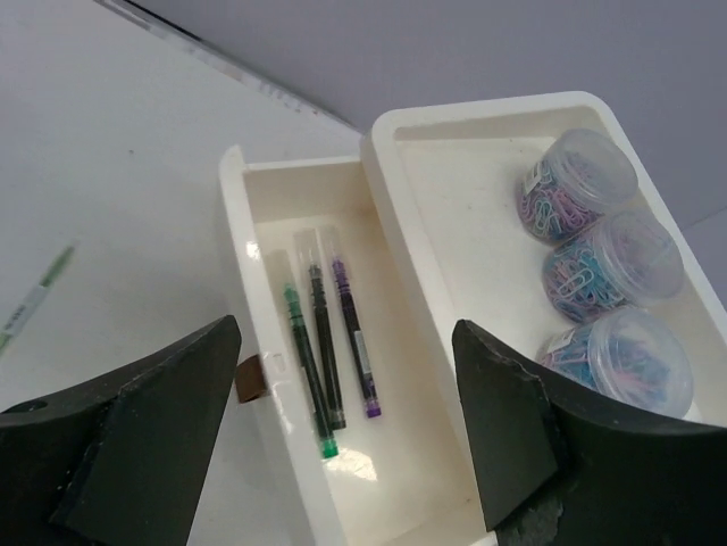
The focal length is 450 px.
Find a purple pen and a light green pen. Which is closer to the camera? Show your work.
Purple pen: at (329, 236), depth ≈ 33.5 cm
Light green pen: at (34, 298), depth ≈ 39.7 cm
Comparison: 33.5 < 39.7
Closer: purple pen
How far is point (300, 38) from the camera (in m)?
0.545
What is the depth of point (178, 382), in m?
0.102
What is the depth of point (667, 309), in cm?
30.3
